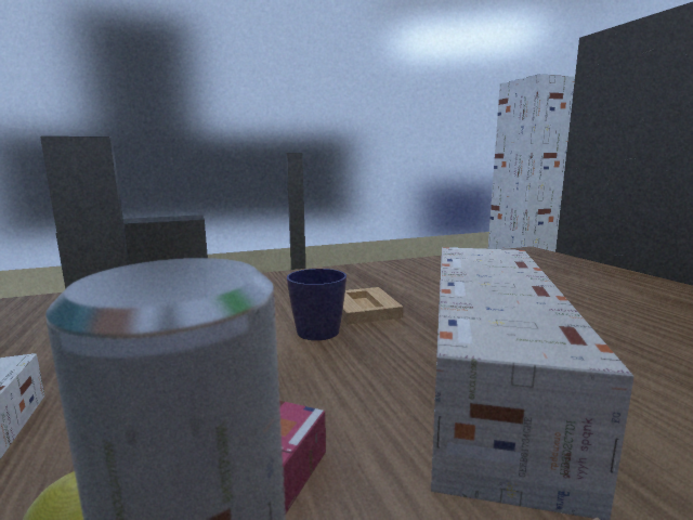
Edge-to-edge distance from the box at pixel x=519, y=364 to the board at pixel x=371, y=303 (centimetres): 4 cm
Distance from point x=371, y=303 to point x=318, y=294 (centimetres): 12 cm
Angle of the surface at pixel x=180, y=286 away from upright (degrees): 90°
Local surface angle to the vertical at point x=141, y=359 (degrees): 0°
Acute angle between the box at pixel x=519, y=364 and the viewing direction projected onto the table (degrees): 13°
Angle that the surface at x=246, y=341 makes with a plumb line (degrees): 0°
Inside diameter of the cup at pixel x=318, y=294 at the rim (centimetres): 5 cm
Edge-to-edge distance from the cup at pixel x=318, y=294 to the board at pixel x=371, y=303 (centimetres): 1 cm
